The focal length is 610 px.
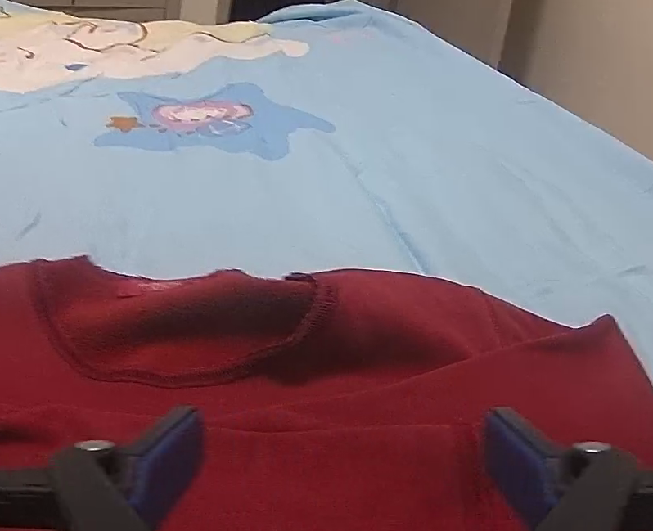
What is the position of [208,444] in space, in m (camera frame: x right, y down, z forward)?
(-0.046, 0.069, 0.228)

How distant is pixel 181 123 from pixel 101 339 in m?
0.388

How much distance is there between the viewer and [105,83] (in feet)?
2.492

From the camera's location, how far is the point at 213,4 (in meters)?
2.547

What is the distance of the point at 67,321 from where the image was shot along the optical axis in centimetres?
28.4

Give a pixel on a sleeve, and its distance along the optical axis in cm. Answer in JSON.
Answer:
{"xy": [362, 465], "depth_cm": 22.9}

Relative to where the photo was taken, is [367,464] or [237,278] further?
[237,278]

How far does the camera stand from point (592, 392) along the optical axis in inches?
10.67

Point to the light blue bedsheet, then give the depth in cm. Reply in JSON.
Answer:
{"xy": [419, 166], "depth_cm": 57.0}

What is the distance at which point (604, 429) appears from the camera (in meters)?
0.248

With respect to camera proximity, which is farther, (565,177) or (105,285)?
(565,177)

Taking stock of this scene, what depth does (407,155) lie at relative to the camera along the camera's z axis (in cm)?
59.2

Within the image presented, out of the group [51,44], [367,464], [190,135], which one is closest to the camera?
[367,464]

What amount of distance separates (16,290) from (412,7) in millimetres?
2676

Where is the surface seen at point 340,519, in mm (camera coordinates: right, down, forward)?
(5, 90, 205)

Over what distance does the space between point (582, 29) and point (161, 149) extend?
2047 mm

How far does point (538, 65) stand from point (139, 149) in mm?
2204

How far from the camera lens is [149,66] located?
2.858 ft

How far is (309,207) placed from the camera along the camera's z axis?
46.4cm
